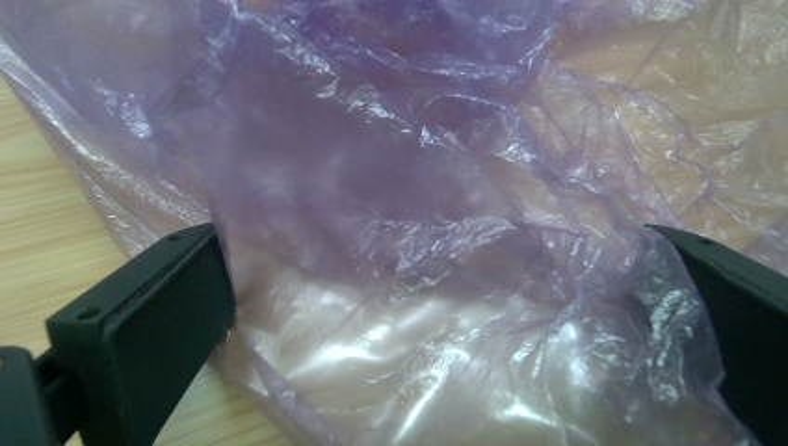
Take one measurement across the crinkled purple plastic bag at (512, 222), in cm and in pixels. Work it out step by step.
True span ~ 16.1 cm
Opposite edges: (108, 222), (777, 222)
Span in the image = 777 - 108 = 669 px
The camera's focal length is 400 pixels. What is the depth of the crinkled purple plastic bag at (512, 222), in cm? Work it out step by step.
Depth = focal length * true span / span in the image = 400 * 16.1 / 669 = 9.6 cm
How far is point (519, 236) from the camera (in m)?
0.09
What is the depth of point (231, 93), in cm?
10.9
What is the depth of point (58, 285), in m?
0.10
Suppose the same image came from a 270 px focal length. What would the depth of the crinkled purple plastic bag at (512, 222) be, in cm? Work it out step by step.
Depth = focal length * true span / span in the image = 270 * 16.1 / 669 = 6.5 cm
